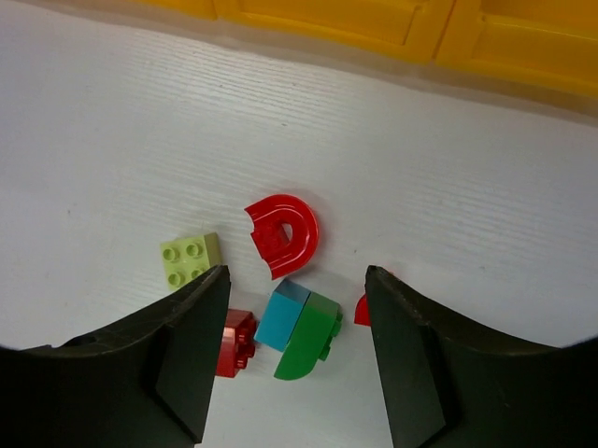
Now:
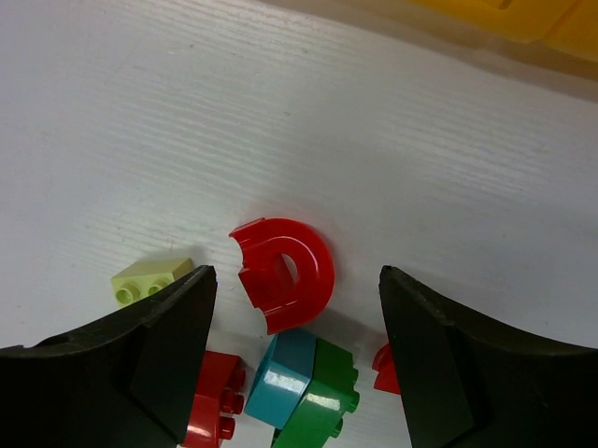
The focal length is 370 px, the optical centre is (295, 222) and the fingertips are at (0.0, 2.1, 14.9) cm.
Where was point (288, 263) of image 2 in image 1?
[285, 227]
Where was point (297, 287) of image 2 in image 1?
[292, 244]
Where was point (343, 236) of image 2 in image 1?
[326, 208]
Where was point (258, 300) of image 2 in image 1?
[264, 254]
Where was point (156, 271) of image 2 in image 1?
[192, 237]
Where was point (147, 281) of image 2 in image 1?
[185, 242]
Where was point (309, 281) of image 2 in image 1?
[301, 237]
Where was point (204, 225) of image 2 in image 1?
[225, 204]
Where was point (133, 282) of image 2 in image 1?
[175, 244]
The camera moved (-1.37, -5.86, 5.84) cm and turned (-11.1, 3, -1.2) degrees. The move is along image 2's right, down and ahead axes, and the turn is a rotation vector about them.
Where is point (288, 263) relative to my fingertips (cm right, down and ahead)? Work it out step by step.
In image 1: (285, 227)
Lens distortion: small
Corrected for the turn = (285, 227) rotated by (11.1, -3, 1.2) degrees = (266, 154)
Disparity in y = 154 - 263 = -109 px
Pixels from centre = 154 - 222 = -68 px
Depth = (focal length * move down - pixels from centre * move ahead) / disparity = (370 * (-5.86) - (-68) * 5.84) / (-109) = (-2168.2 - (-397.12)) / (-109) = -1771.08 / (-109) = 16.2 cm
Right of the camera = (x - centre x) * depth / focal length = (288 - 295) * 16.2 / 370 = -0.3 cm
Down from the camera = (y - centre y) * depth / focal length = (263 - 222) * 16.2 / 370 = 1.8 cm
From the fingertips = (right, down, depth) - fingertips = (-0.3, 1.8, 16.2) - (0.0, 2.1, 14.9) = (-0.3, -0.3, 1.3) cm
Between the fingers? maybe
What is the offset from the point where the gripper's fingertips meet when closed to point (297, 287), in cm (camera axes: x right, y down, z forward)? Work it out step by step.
In image 1: (292, 244)
Lens distortion: small
Corrected for the turn = (292, 244) rotated by (11.1, -3, 1.2) degrees = (273, 172)
Disparity in y = 172 - 287 = -115 px
Pixels from centre = 172 - 222 = -50 px
Depth = (focal length * move down - pixels from centre * move ahead) / disparity = (370 * (-5.86) - (-50) * 5.84) / (-115) = (-2168.2 - (-292)) / (-115) = -1876.2 / (-115) = 16.3 cm
Right of the camera = (x - centre x) * depth / focal length = (297 - 295) * 16.3 / 370 = 0.1 cm
Down from the camera = (y - centre y) * depth / focal length = (287 - 222) * 16.3 / 370 = 2.9 cm
From the fingertips = (right, down, depth) - fingertips = (0.1, 2.9, 16.3) - (0.0, 2.1, 14.9) = (0.1, 0.8, 1.4) cm
Between the fingers? maybe
